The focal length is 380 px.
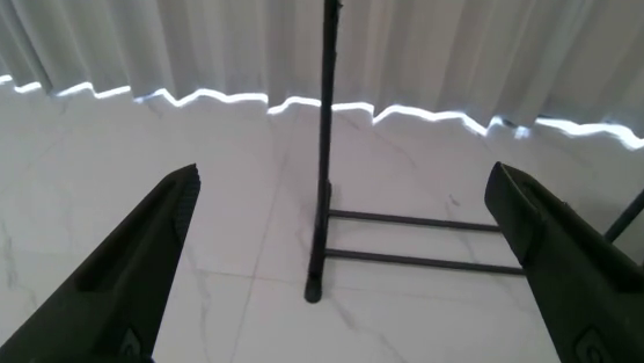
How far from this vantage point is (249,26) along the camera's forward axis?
4.503 feet

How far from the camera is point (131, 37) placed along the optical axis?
137.8cm

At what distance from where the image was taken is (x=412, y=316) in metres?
0.870

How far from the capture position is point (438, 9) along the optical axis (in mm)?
1285

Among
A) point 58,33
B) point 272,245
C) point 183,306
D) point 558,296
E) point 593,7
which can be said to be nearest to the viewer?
point 558,296

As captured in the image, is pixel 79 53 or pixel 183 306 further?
pixel 79 53

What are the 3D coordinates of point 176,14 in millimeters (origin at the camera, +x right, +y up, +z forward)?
(-530, 609, 1355)

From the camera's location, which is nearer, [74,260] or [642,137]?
[74,260]

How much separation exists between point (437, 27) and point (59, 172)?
52.78 inches

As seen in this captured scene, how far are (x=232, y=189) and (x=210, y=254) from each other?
246mm

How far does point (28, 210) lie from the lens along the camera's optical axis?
1.030 meters

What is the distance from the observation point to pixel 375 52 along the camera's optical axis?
4.538ft

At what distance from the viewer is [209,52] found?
1469 millimetres

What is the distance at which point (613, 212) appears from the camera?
1.166 metres

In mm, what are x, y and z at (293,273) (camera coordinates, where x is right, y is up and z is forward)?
(-70, -230, 937)

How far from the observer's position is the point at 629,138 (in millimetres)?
1481

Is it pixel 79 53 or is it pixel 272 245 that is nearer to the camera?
pixel 272 245

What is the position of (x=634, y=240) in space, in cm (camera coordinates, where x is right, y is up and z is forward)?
(86.5, -16.4, 105.2)

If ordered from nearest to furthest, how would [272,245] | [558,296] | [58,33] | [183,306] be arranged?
[558,296], [183,306], [272,245], [58,33]

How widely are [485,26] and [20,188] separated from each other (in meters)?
1.584

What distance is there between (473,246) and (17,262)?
118.2 cm

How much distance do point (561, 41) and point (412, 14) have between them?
49.6 centimetres

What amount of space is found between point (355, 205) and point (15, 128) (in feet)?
4.072
